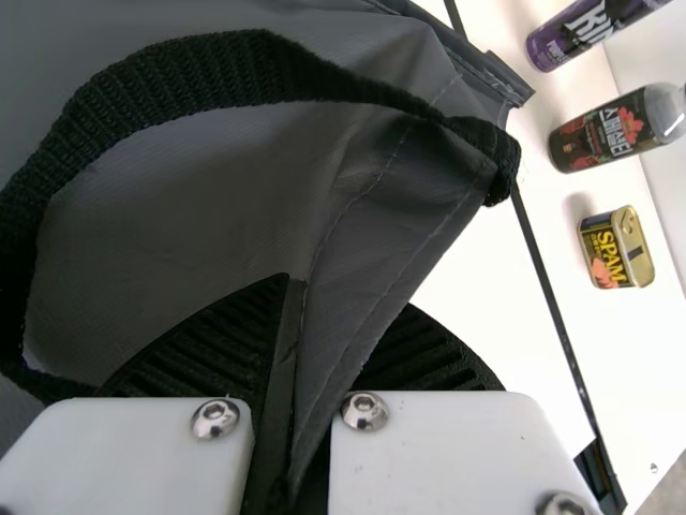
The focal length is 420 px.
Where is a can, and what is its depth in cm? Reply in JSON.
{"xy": [613, 240], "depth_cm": 49.0}
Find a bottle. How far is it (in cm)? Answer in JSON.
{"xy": [644, 120], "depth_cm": 41.9}
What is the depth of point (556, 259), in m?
0.494
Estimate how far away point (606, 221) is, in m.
0.495
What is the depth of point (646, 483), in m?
0.511
